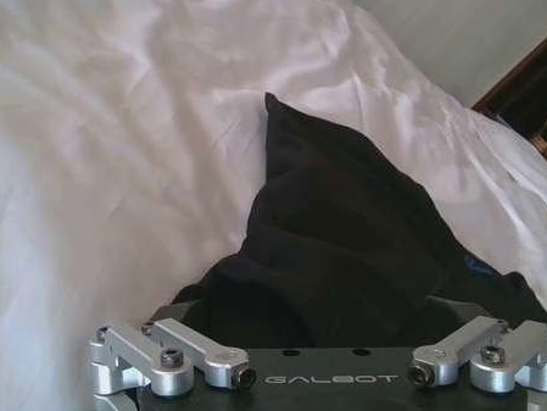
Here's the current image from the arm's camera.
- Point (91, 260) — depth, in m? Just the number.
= 0.188
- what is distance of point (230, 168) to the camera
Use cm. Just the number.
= 31.4
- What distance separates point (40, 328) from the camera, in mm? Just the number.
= 160
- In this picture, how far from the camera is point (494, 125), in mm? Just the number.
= 1510
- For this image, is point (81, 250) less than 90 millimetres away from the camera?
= Nope
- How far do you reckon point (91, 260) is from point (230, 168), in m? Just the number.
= 0.141
